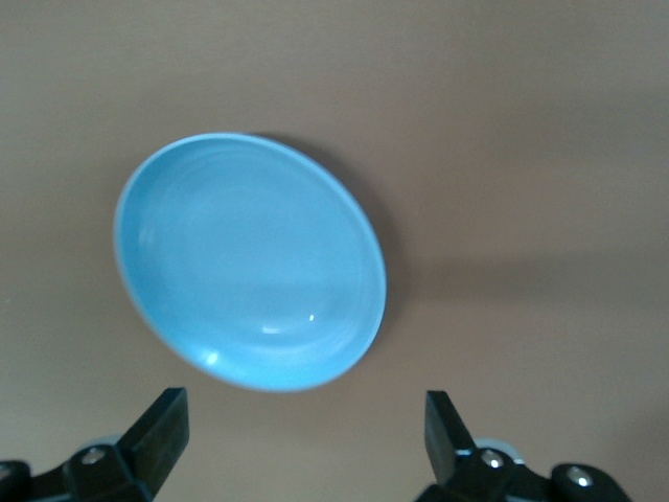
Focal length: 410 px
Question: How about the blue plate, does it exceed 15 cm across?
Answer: yes

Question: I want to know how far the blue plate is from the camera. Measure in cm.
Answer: 30.0 cm

